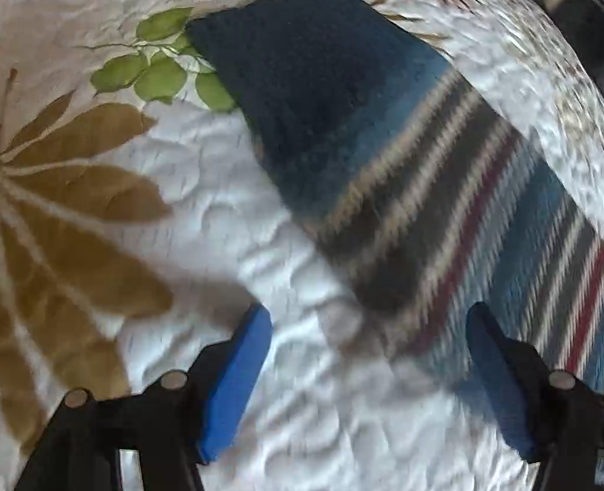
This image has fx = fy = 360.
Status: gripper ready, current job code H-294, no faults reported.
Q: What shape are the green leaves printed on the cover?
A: Rounded ovals
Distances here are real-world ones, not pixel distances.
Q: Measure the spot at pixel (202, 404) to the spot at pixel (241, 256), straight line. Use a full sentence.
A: distance from the spot at pixel (202, 404) to the spot at pixel (241, 256) is roughly 6.9 centimetres
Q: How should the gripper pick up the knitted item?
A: Pinch a fold of the fabric gently and lift slowly so the knit doesn't snag or stretch.
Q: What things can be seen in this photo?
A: Striped knit fabric, leaf-patterned quilted cover, gripper fingers
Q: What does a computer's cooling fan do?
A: It moves air through the computer to carry heat away from its parts.
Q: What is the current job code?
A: H-294
